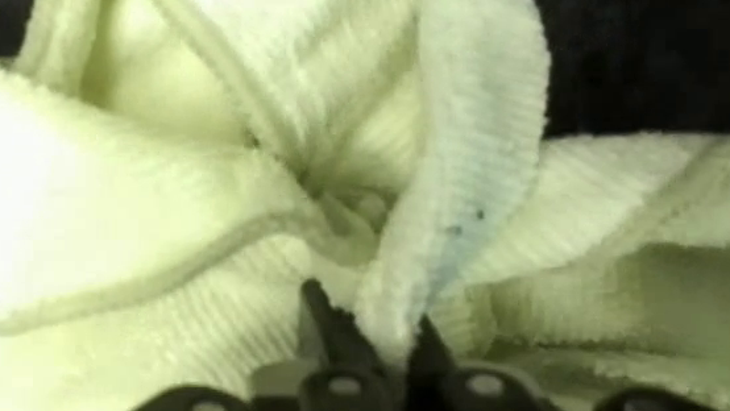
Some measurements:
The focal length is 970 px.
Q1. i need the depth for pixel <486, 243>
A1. 6 in or so.

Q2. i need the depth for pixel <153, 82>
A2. 7 in or so.

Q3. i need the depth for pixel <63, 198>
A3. 6 in or so.

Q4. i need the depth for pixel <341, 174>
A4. 7 in or so.

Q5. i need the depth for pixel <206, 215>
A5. 6 in or so.

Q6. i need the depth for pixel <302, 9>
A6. 7 in or so.

